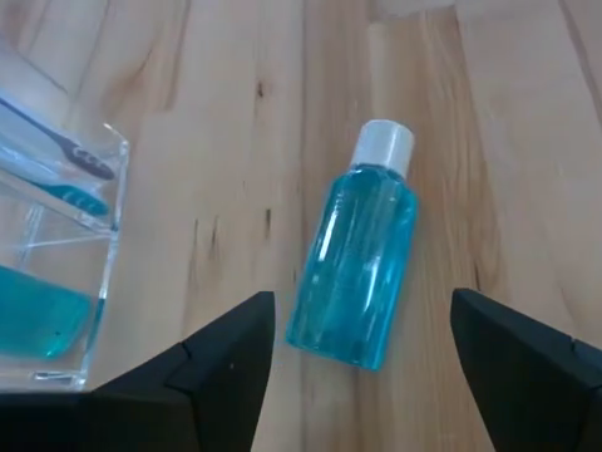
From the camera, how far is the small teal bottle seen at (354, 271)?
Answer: Around 5.6 inches
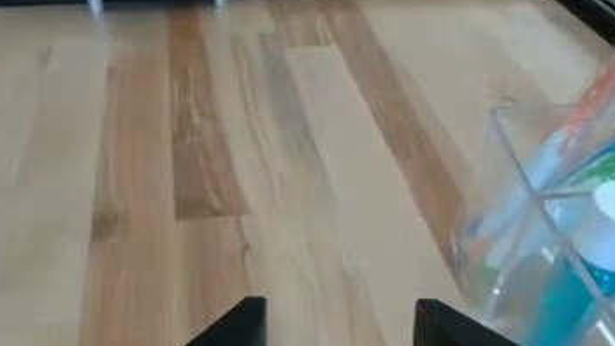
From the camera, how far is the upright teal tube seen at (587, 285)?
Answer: Around 7.2 inches
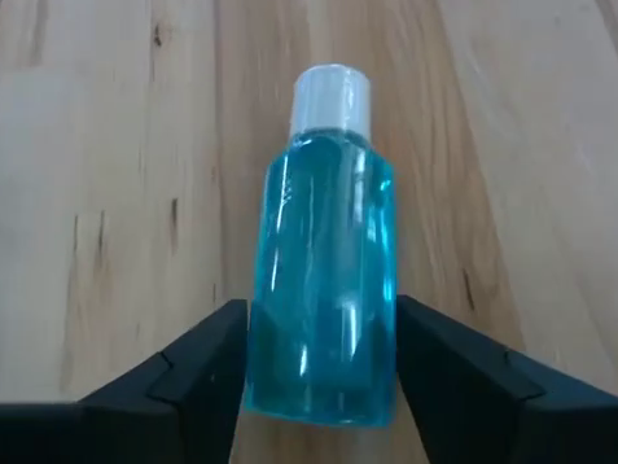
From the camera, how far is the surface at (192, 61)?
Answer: Around 5.7 inches
